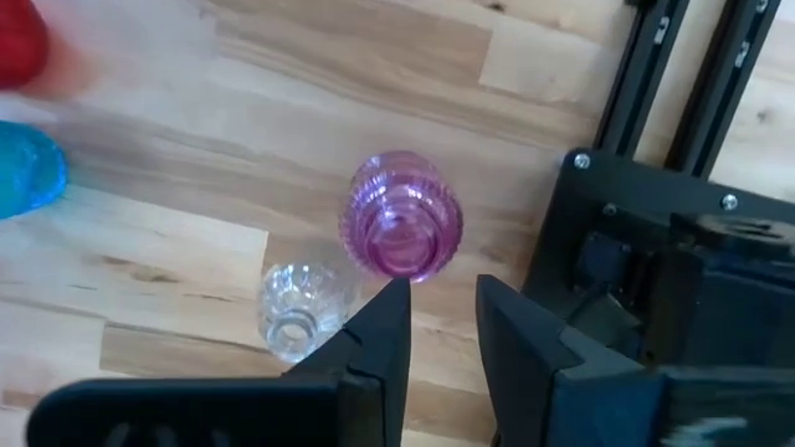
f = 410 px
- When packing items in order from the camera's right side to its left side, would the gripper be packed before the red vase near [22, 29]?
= yes
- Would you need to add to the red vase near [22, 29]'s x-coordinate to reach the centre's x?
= yes
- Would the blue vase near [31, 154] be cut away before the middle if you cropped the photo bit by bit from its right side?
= no
